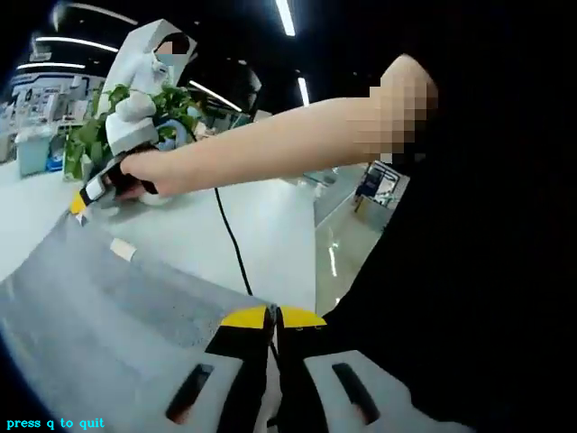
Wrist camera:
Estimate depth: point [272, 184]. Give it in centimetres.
116.9 centimeters
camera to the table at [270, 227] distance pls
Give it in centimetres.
55.3 centimeters
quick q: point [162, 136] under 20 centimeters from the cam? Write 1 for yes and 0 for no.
0
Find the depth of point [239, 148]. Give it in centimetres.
18.5 centimeters
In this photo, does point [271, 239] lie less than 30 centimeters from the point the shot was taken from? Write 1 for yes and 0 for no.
0
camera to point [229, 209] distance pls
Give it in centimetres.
55.4 centimeters
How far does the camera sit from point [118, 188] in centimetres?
18.7 centimeters
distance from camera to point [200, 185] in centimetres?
20.5 centimeters
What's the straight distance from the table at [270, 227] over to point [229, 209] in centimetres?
13.4 centimeters
